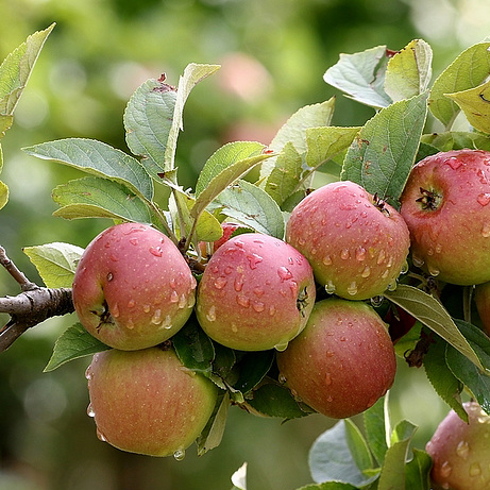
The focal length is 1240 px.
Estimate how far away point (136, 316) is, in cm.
59.6
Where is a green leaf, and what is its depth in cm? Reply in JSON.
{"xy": [98, 162], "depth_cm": 62.9}
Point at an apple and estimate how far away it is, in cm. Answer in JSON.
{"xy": [465, 215], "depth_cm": 64.6}
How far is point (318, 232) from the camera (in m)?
0.63
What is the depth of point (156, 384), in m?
0.62
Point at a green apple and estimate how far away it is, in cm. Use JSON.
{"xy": [148, 401], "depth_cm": 62.3}
